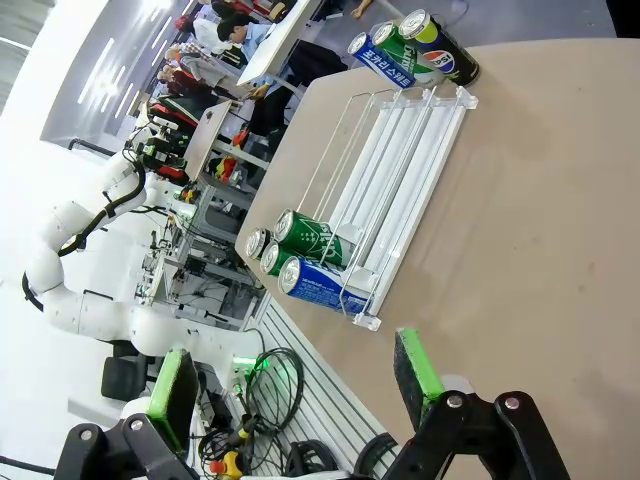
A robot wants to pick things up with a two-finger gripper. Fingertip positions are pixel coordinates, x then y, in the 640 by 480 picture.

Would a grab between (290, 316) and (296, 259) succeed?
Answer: No

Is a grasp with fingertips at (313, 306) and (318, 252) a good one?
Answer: Yes

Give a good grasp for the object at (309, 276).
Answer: [[301, 306], [325, 246]]

